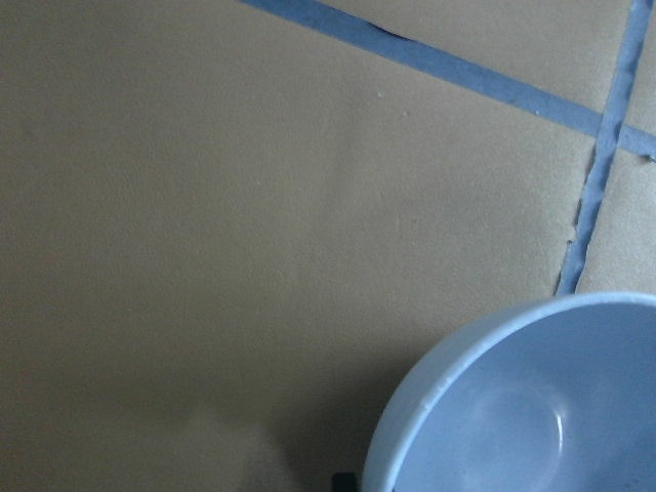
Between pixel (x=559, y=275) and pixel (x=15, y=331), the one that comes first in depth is pixel (x=15, y=331).
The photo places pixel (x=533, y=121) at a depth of one hundred eighty-five millimetres.
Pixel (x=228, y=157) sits one hundred sixty-one millimetres from the camera.
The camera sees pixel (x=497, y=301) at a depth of one hundred eighty-four millimetres.
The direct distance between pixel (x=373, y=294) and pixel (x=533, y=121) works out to ninety-two millimetres.
